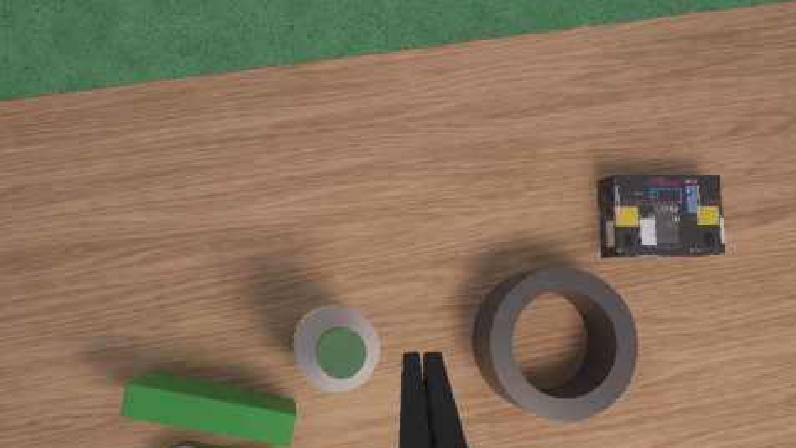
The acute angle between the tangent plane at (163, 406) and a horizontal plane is 0°.
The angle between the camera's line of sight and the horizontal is 79°.
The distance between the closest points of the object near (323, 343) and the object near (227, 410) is 21 millimeters.
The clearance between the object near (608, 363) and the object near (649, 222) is 28 millimeters.
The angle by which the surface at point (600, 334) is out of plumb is 0°.
